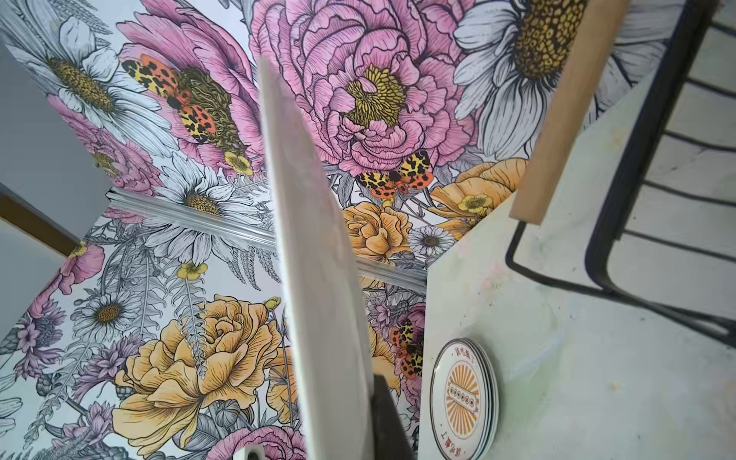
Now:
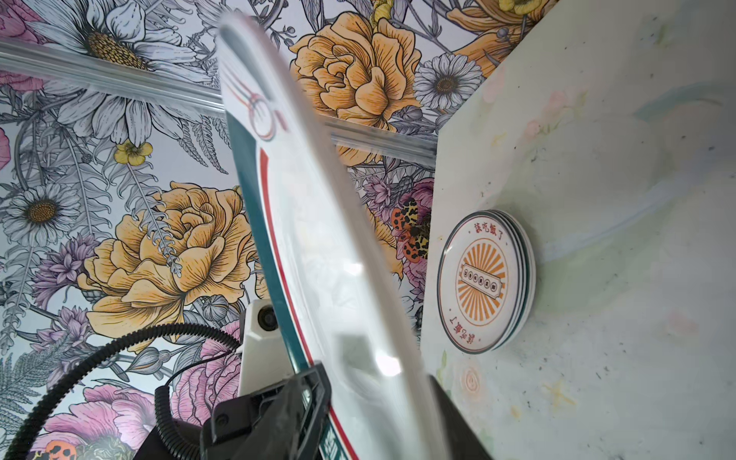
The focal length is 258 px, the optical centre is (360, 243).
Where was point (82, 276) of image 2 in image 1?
[121, 372]
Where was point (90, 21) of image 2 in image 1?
[196, 189]
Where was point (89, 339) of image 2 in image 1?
[106, 438]
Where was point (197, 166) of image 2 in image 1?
[238, 283]
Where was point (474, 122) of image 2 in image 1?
[452, 268]
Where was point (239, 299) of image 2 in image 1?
[251, 405]
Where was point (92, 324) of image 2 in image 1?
[114, 422]
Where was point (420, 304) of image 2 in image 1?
[416, 423]
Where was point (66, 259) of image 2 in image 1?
[113, 356]
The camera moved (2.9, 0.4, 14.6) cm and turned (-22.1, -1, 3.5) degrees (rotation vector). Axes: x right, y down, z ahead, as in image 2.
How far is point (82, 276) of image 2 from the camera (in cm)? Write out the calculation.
Same point in image 1: (121, 372)
Lens distortion: small, but non-square pixels can throw off triangulation
Estimated depth ≈ 50.0 cm
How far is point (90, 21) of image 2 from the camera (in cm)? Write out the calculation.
Same point in image 1: (196, 189)
Lens distortion: small, but non-square pixels can throw off triangulation
Estimated depth ≈ 44.1 cm
